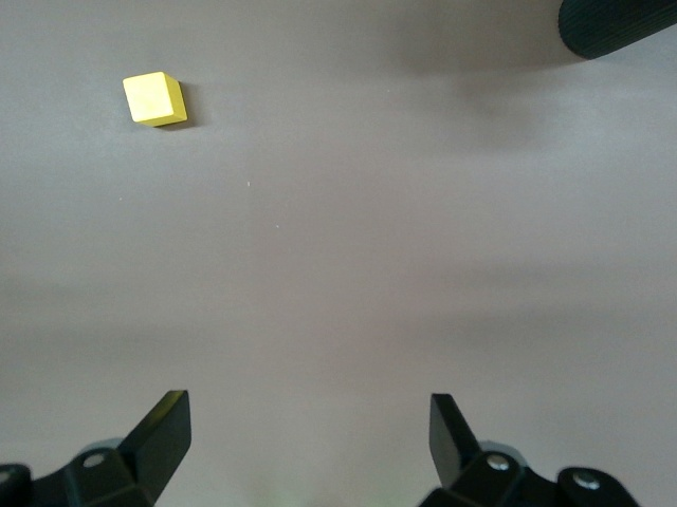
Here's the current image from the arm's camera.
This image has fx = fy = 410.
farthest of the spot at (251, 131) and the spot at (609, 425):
The spot at (609, 425).
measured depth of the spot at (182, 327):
58 cm.
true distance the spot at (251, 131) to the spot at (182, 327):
29 cm.
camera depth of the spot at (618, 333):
59 cm.
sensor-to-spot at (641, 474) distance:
64 cm.
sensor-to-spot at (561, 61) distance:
52 cm.
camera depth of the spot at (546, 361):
60 cm.
